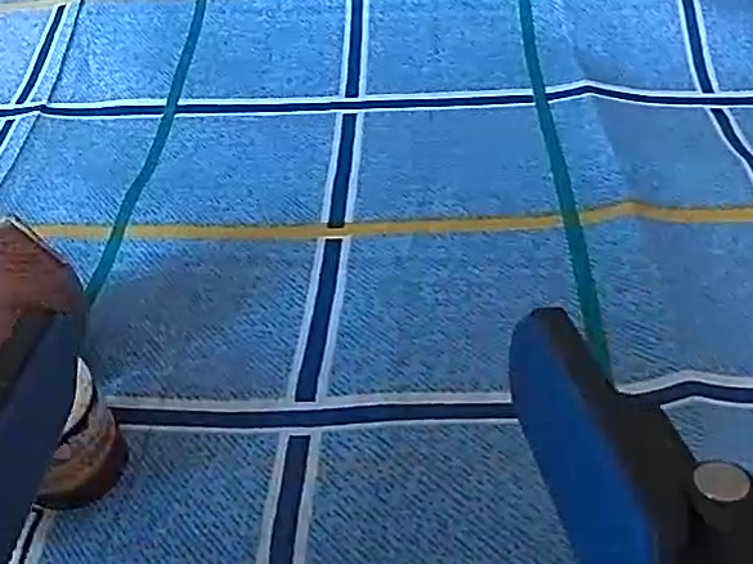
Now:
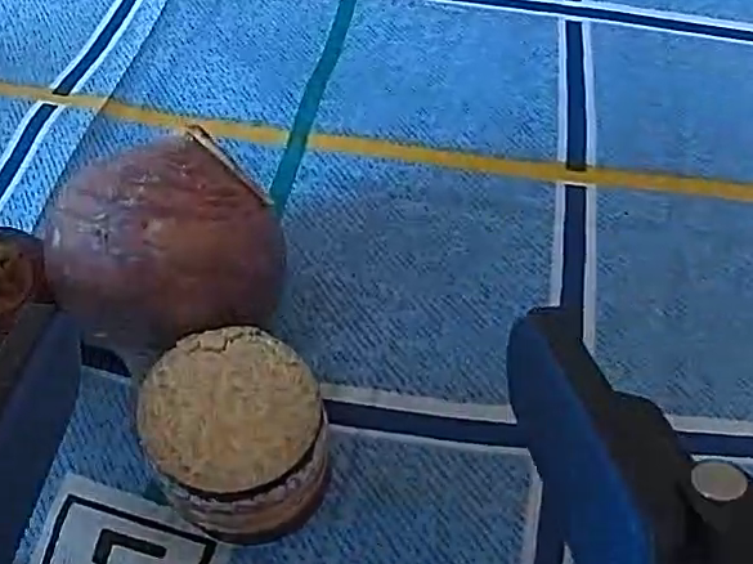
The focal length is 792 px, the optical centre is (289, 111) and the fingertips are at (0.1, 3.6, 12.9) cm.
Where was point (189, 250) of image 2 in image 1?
[2, 294]
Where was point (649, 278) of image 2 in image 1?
[388, 299]
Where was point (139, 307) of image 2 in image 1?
out of view
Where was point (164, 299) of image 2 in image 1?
out of view
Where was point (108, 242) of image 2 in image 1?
out of view
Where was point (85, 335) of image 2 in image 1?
out of view
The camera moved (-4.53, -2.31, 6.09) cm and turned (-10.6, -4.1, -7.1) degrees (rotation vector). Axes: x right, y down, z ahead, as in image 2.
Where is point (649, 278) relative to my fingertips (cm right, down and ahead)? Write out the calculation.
Match in image 1: (388, 299)
Lens distortion: too large to triangulate
Estimated depth ≈ 17.3 cm
Right of the camera ≈ 8.6 cm
Down from the camera ≈ 4.0 cm
From the fingertips = (right, down, depth) - fingertips = (8.6, 4.0, 17.3) - (0.1, 3.6, 12.9) = (8.5, 0.4, 4.4) cm
Between the fingers? no
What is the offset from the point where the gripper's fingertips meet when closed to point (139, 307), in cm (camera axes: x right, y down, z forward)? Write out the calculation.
Match in image 1: out of view, so can't triangulate
Estimated depth ≈ 14.1 cm
Right of the camera ≈ -2.8 cm
Down from the camera ≈ 3.6 cm
From the fingertips = (right, down, depth) - fingertips = (-2.8, 3.6, 14.1) - (0.1, 3.6, 12.9) = (-2.9, 0.0, 1.2) cm
Between the fingers? maybe
